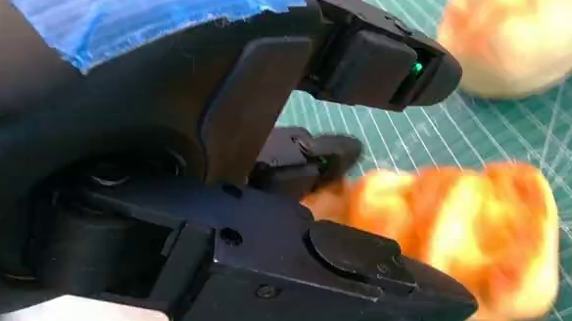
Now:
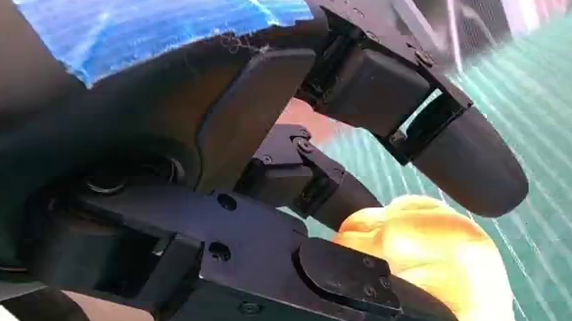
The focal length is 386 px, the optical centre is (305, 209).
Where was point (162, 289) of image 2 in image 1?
on the gripper
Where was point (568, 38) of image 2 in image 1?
out of view
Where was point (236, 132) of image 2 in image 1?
on the gripper
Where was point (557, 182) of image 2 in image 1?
out of view
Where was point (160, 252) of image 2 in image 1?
on the gripper
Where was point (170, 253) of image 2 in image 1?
on the gripper
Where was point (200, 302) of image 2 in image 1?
on the gripper
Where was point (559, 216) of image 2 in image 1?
out of view
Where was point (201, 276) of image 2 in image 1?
on the gripper
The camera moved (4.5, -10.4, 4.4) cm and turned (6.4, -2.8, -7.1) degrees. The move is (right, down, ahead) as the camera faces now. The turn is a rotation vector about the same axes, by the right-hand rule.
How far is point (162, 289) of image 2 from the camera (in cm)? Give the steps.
Same point in image 1: it moves with the camera, so can't triangulate
Depth ≈ 6.7 cm
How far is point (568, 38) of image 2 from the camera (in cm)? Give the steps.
Same point in image 1: out of view, so can't triangulate
Depth ≈ 27.1 cm
